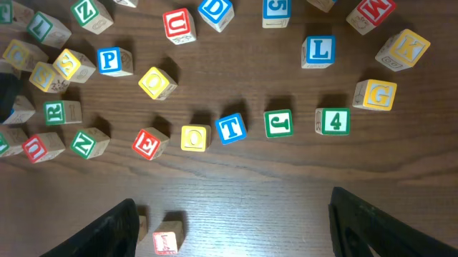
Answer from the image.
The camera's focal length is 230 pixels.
How far apart are the jaw tips and the cube at (331, 117)? Roughly is fine.
0.21 m
Q: lateral offset of the wooden block at (44, 146) from the end effector's fingertips. Roughly is fine.
left: 0.24 m
Along the approach direction, how far is the wooden block at (44, 146) past the fingertips? Roughly is fine.
0.19 m
